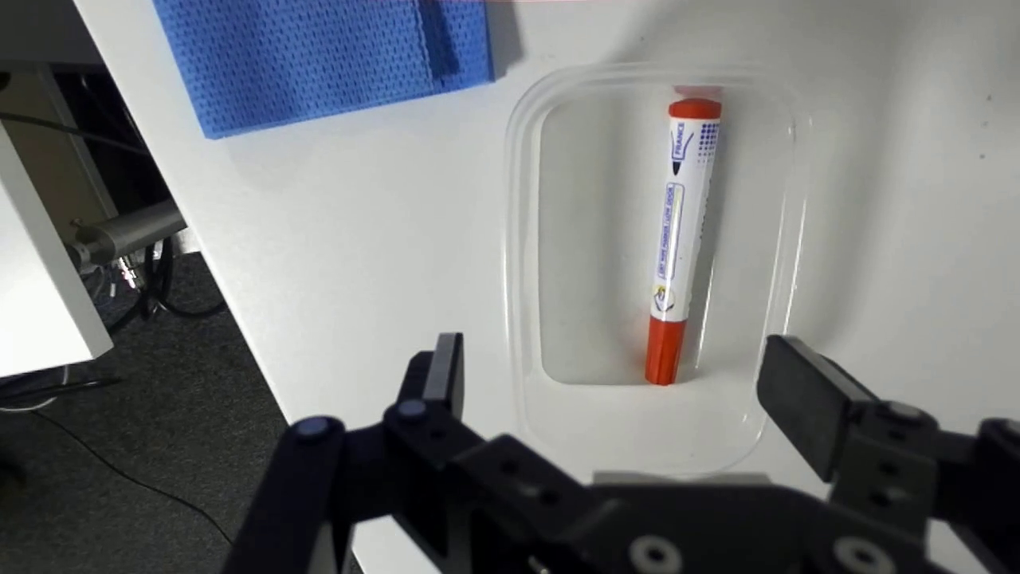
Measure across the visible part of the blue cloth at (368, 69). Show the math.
Real size ≈ 12.9 cm
Edge pixels: (179, 69), (491, 69)
Size in the image = 491 - 179 = 312 px
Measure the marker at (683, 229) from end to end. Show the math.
Real size ≈ 13.8 cm
Edge pixels: (668, 384), (696, 98)
Size in the image = √((696 - 668)² + (384 - 98)²) = 287 px
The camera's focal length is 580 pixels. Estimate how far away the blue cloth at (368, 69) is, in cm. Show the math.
Depth = focal length · real size / size in the image = 580 · 12.9 / 312 = 24.0 cm
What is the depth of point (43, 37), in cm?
55.9
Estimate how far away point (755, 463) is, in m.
0.33
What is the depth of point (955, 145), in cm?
26.4
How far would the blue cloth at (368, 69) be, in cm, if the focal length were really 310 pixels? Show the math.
Depth = focal length · real size / size in the image = 310 · 12.9 / 312 = 12.8 cm
